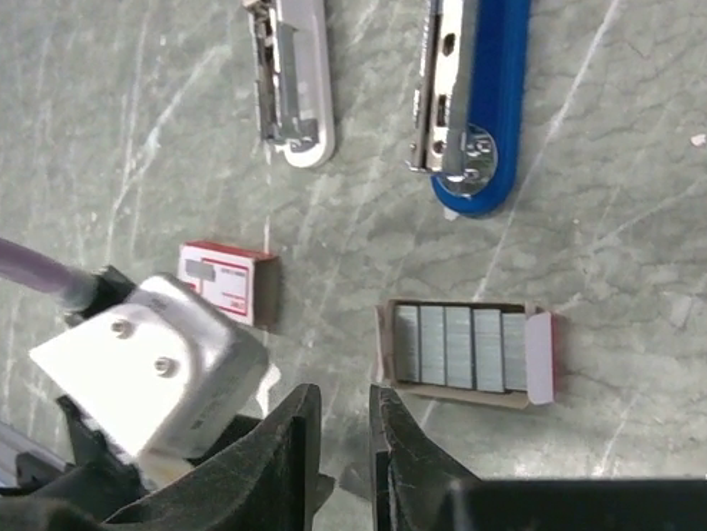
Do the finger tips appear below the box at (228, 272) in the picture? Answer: yes
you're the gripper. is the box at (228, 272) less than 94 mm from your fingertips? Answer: no
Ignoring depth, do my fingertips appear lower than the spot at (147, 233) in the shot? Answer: yes
